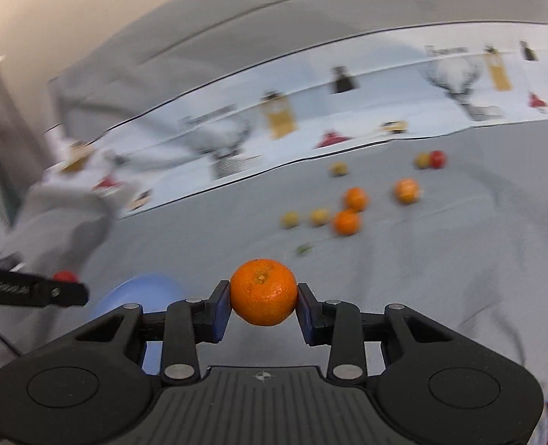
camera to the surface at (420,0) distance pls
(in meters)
0.452 m

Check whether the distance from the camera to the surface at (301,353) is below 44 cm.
yes

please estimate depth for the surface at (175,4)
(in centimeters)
49.8 cm

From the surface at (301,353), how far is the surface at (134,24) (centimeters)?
77.6 cm

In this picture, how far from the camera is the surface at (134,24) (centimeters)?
52.1 cm

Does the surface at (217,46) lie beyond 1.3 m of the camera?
no

